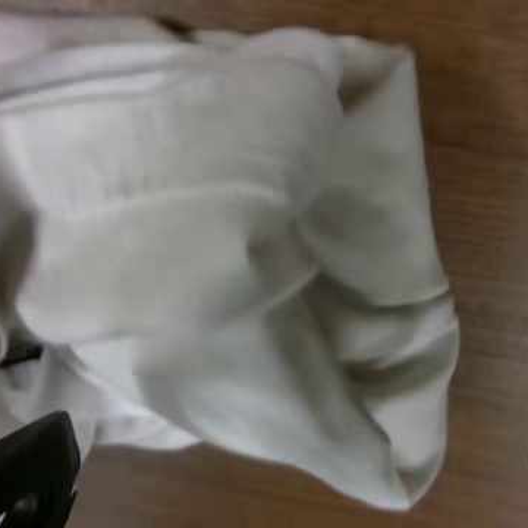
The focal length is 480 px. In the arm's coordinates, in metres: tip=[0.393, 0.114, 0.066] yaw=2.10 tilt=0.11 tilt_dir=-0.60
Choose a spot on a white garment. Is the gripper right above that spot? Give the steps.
White garment: at (138, 195)
Spot straight below the gripper: (333, 294)
Gap right in the image ≈ -0.054 m
Gap up in the image ≈ 0.031 m
Image right, in the arm's axes = (cos(yaw), sin(yaw)) = (cos(2.10), sin(2.10)) = (-0.505, 0.863)
Image up, in the arm's axes = (-sin(yaw), cos(yaw)) = (-0.863, -0.505)
Move = gap right * image right + gap up * image up = -0.054 * (-0.505, 0.863) + 0.031 * (-0.863, -0.505) = (0.001, -0.062) m
Target = tip + move = (0.393, 0.114) + (0.001, -0.062) = (0.394, 0.052) m
Distance to move = sqrt(0.001^2 + (-0.062)^2) = 0.062 m
Lined up (within 0.02 m)? 0.062 >= 0.02, so no
